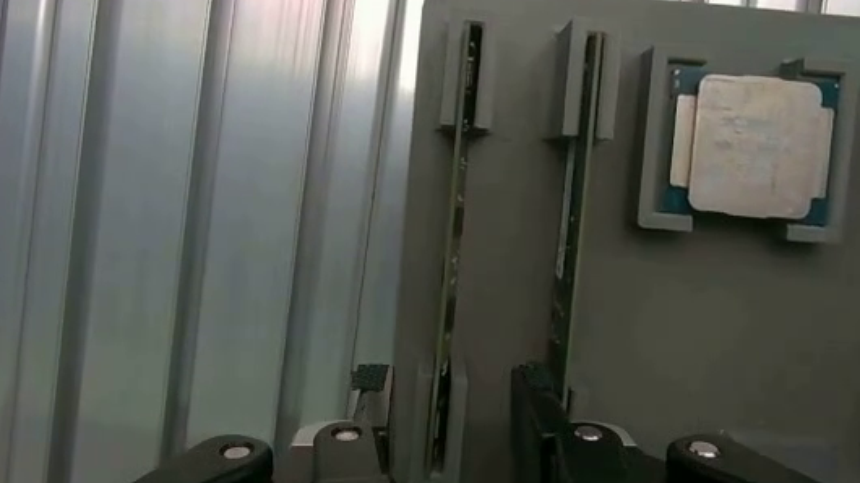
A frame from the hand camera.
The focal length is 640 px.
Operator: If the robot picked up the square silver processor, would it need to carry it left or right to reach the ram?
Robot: left
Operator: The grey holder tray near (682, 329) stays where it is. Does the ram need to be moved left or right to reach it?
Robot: right
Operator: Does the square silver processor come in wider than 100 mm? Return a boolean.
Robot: false
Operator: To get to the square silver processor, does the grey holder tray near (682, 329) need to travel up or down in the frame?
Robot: up
